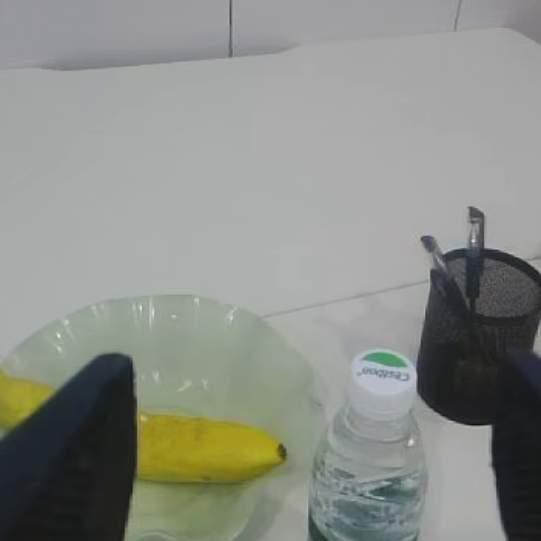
relative position of the banana at <185, 444> wrt fingertips in gripper coords
Give it in millimeters.
Answer: To get to the banana at <185, 444>: 78 mm left, 242 mm down and 295 mm forward.
